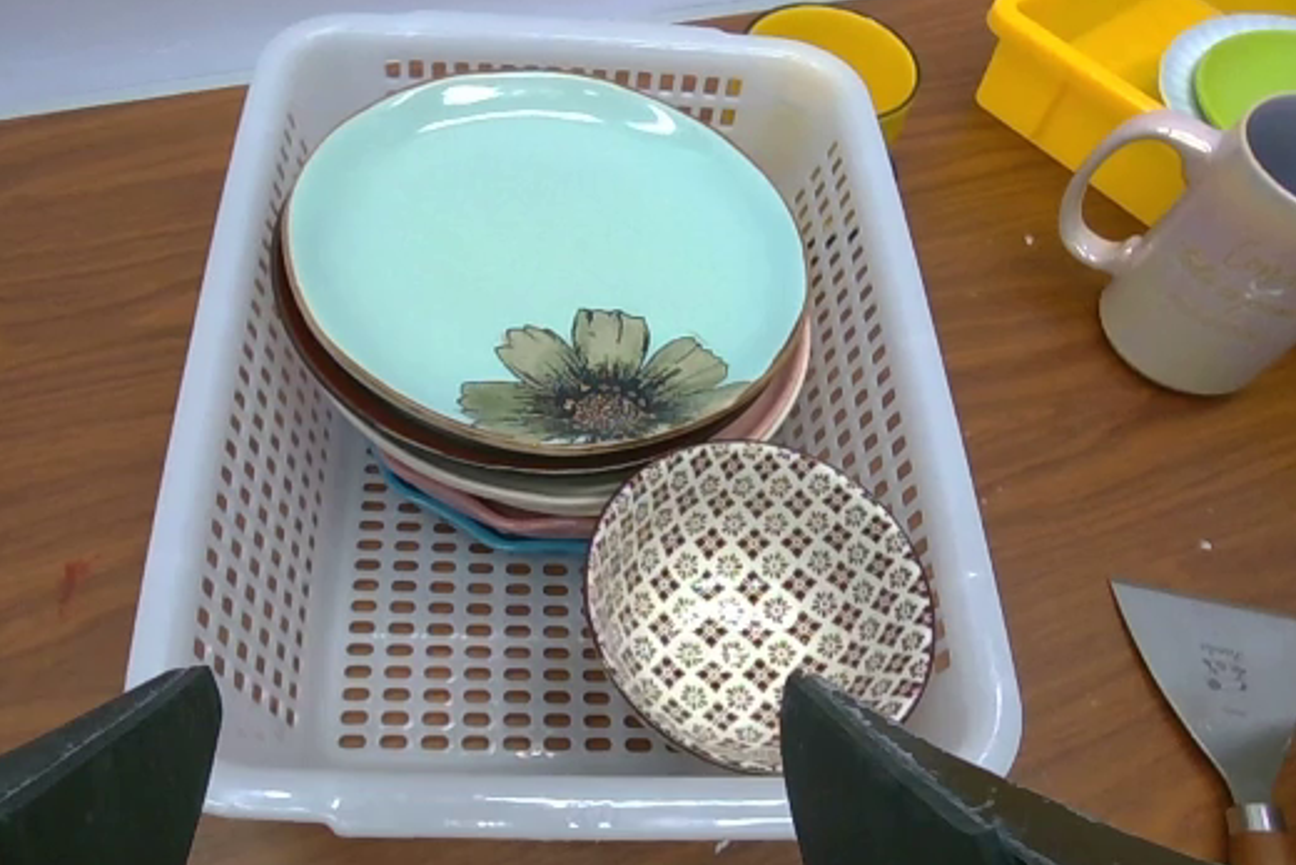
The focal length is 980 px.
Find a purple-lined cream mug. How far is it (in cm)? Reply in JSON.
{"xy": [1222, 285], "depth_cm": 43.3}
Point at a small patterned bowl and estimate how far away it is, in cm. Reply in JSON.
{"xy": [746, 567], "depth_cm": 36.7}
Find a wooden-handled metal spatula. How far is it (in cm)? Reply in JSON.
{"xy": [1227, 664], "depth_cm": 41.5}
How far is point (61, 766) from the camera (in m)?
0.102
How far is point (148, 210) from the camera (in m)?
0.501
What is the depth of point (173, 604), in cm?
28.9
